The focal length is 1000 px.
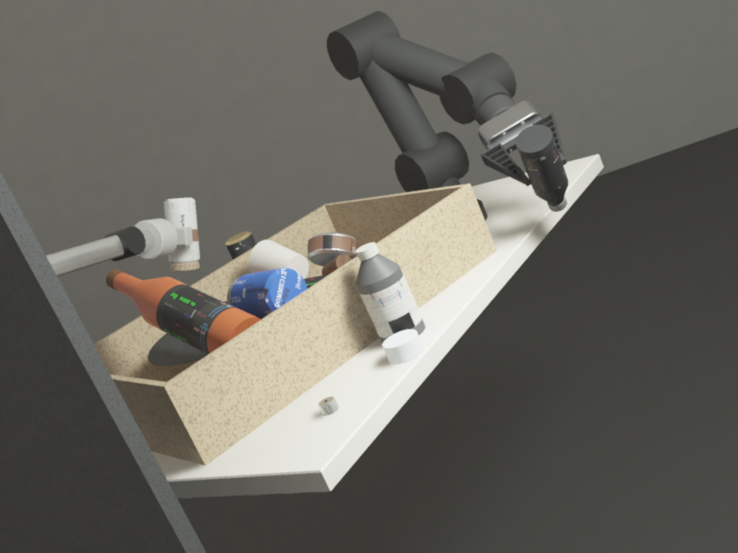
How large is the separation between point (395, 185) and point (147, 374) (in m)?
3.28

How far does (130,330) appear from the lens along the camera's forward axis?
1650mm

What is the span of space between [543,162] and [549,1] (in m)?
3.16

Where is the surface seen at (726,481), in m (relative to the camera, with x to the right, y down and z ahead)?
(0.766, 0.441, 2.155)

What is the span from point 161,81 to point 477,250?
3.60m

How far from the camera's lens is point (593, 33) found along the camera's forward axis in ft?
14.57

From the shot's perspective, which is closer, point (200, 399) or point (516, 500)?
point (200, 399)

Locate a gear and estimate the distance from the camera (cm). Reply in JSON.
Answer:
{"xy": [328, 405], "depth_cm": 127.8}

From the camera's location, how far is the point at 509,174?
5.169ft

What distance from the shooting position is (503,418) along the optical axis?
2.83 metres

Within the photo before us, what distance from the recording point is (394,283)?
138.6 cm

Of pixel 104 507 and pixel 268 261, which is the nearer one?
pixel 104 507

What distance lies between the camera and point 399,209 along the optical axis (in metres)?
1.73

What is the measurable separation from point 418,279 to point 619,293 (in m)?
1.95

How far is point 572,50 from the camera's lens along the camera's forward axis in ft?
14.71

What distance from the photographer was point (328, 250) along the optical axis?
166.0cm

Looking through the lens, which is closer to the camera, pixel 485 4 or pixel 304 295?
pixel 304 295

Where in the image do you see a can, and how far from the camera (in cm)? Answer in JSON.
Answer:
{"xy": [330, 247], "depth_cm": 166.0}

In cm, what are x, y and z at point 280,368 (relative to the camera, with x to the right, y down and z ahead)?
(-12.1, 12.5, 136.4)
